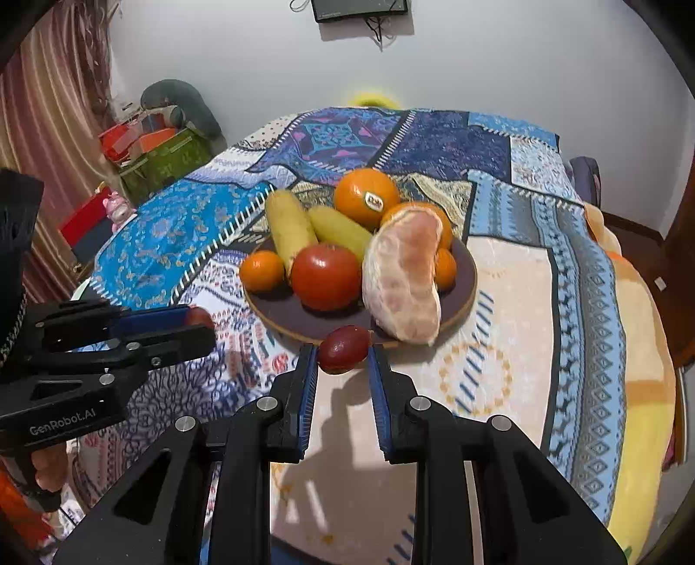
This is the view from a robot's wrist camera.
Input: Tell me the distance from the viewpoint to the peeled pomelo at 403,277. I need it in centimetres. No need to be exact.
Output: 15 centimetres.
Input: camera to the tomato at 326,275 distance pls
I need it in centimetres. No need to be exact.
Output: 17 centimetres.
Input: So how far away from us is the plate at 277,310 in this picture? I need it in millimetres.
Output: 187 millimetres.
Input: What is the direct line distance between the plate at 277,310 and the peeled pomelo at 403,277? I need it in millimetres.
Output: 91 millimetres.
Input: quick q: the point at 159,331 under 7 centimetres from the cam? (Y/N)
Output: N.
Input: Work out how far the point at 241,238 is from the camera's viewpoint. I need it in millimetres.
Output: 290 millimetres.
